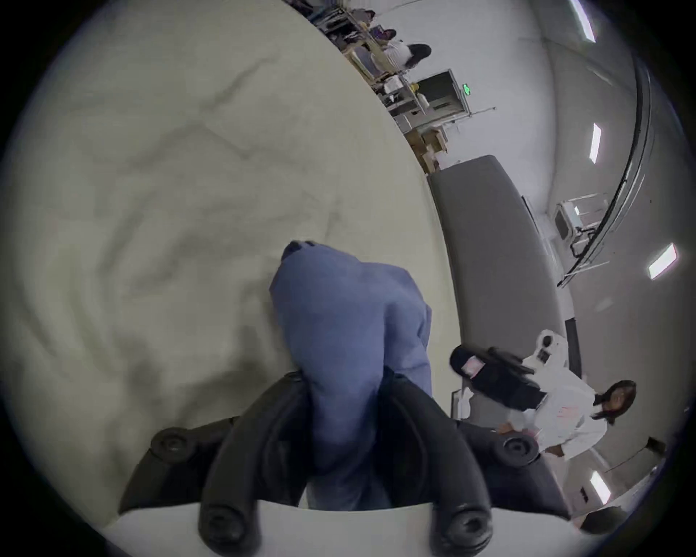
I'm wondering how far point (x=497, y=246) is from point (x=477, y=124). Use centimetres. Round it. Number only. 635
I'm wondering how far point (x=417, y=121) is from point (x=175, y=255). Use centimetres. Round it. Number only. 702
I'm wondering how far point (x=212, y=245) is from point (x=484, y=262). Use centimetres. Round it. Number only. 102
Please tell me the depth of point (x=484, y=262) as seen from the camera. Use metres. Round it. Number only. 0.83
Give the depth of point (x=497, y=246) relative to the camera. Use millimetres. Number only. 805
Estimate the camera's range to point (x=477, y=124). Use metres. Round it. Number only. 4.14
